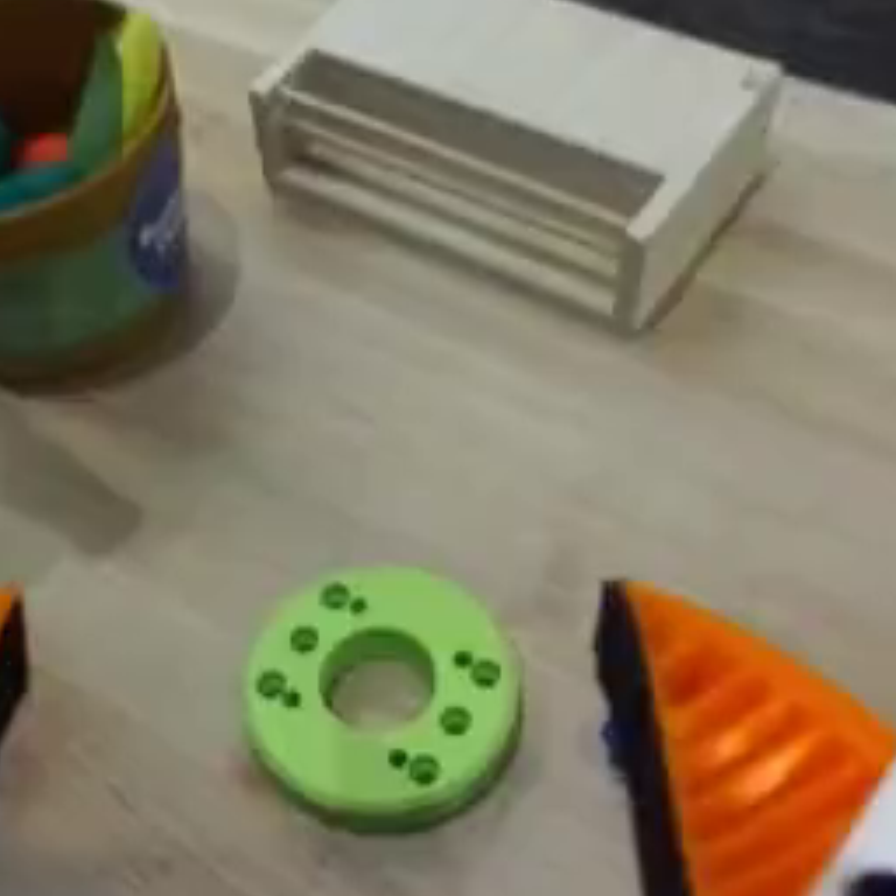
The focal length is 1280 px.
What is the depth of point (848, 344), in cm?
48.8
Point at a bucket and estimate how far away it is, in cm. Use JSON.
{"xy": [40, 288], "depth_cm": 47.2}
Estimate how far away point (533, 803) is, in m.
0.406
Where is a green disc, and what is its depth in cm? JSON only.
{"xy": [383, 778], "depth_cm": 39.4}
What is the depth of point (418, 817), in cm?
39.7
